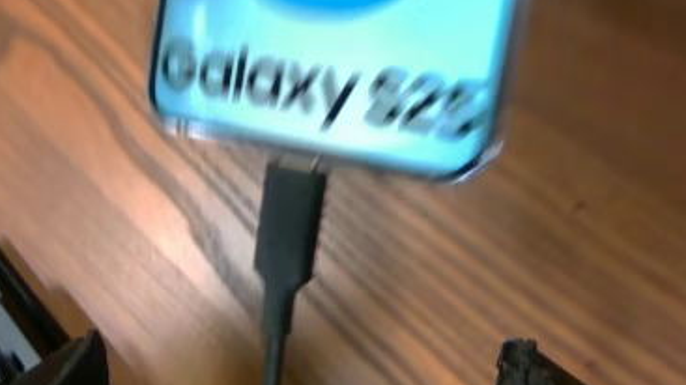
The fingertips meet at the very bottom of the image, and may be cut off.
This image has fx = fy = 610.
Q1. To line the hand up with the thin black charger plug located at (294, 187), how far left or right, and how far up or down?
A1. left: 0.2 cm; up: 1.3 cm

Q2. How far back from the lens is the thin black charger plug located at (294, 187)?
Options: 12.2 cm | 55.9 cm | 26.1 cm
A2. 12.2 cm

